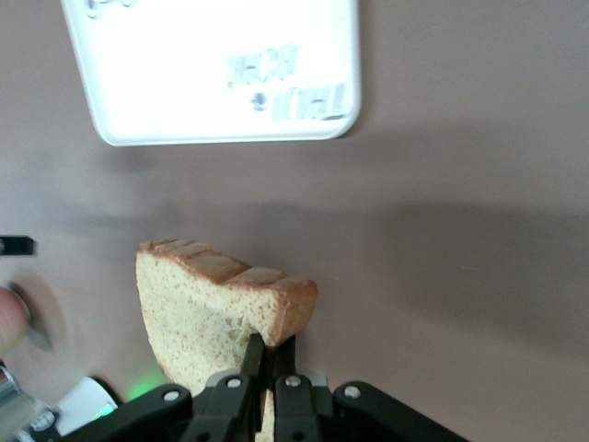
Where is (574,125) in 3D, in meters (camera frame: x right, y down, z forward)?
(0.189, -0.066, 0.240)

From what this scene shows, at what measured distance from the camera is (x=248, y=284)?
0.526 feet

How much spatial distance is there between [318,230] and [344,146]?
0.092m

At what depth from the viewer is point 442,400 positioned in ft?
1.178

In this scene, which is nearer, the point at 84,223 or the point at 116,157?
the point at 116,157

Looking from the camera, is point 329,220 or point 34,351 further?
point 34,351

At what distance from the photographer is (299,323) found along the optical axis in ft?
0.536

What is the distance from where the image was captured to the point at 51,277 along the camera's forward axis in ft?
2.501

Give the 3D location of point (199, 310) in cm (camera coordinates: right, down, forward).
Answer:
(-4.9, 4.5, 18.0)

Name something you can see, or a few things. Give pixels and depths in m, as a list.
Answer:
- slice (198,314): 0.181 m

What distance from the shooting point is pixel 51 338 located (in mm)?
888

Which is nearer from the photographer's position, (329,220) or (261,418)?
(261,418)

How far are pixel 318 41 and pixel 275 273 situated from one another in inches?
8.91

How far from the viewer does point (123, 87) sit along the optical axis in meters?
0.452

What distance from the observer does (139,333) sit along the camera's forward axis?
25.11 inches

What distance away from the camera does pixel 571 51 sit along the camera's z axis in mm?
229

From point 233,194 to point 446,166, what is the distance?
0.235m

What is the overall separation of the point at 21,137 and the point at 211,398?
72.7 centimetres
